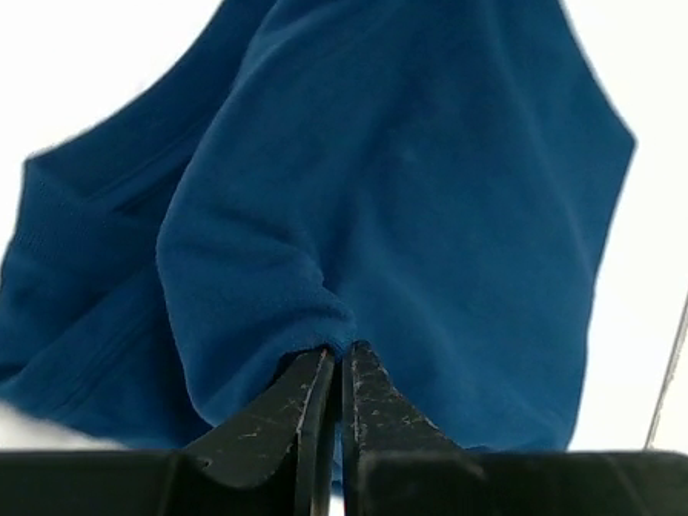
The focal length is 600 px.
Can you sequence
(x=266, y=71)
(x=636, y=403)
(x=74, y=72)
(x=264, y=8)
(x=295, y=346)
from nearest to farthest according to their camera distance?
1. (x=295, y=346)
2. (x=266, y=71)
3. (x=74, y=72)
4. (x=264, y=8)
5. (x=636, y=403)

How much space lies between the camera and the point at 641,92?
0.336 metres

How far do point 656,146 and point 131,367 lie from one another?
12.20 inches

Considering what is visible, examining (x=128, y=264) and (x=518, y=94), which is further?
(x=518, y=94)

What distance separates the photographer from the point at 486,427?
22.4cm

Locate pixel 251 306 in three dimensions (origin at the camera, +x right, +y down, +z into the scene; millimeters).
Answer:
(-22, 12, 144)

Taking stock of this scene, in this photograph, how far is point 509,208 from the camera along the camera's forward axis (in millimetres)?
241

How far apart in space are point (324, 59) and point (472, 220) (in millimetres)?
89

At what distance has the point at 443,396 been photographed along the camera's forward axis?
0.680ft

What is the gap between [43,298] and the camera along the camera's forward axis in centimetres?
17.1

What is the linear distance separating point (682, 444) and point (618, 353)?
93 millimetres

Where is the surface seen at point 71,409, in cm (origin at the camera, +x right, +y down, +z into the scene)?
(-7.9, 4.4, 17.4)

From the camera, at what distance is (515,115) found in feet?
0.781

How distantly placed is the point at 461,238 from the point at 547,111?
80mm

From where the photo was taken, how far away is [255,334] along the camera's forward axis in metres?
0.143

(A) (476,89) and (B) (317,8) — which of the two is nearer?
(B) (317,8)

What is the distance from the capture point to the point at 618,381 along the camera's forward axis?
0.324 meters

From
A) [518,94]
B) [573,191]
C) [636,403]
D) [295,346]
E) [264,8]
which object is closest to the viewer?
[295,346]

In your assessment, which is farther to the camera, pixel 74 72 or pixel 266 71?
pixel 74 72

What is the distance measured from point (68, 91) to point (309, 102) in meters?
0.073

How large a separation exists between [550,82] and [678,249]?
163 mm

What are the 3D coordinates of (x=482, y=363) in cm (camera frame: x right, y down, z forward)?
(5.4, 4.1, 23.0)

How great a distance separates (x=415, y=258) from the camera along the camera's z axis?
0.212m
